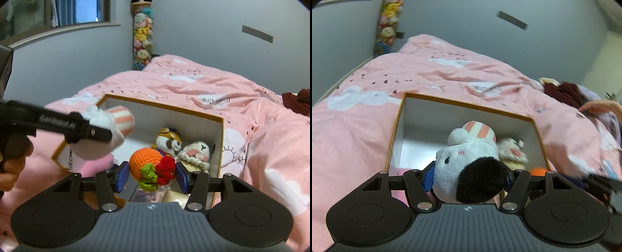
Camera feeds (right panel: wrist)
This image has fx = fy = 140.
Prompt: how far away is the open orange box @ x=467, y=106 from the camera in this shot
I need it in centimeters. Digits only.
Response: 28.0

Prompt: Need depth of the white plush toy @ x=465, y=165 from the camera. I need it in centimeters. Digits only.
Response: 11.2

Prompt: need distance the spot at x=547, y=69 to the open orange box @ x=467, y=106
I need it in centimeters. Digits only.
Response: 218.2

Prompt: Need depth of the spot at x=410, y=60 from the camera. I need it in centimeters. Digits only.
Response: 55.7

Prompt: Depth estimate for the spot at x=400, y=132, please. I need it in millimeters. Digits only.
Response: 271

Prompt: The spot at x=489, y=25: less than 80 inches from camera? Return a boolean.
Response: true

